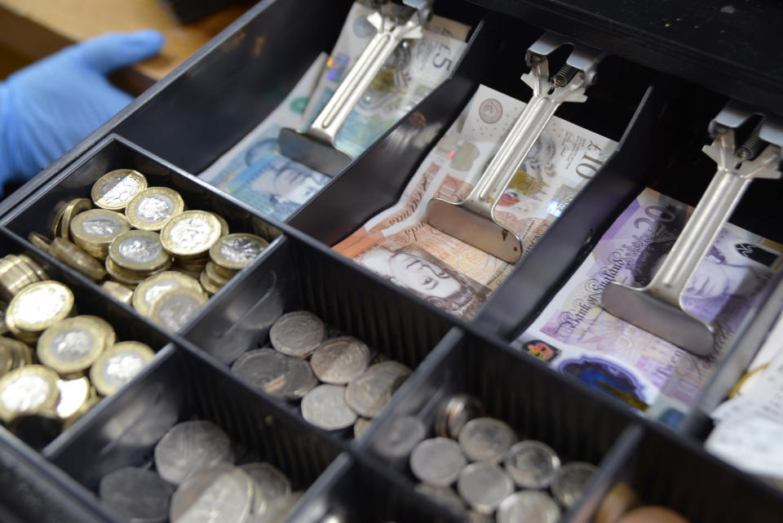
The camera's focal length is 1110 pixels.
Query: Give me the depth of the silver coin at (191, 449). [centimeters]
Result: Approx. 38.1 centimeters.
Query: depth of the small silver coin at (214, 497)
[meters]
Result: Approx. 0.362 meters.
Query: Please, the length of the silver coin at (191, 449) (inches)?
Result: Approx. 1.0 inches.
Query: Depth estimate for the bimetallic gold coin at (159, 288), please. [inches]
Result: Approx. 15.9 inches.
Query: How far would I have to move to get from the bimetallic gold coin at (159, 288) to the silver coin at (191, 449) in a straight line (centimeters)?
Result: Approx. 6.2 centimeters.
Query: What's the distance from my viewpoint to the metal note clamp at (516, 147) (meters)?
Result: Approx. 0.432 meters.
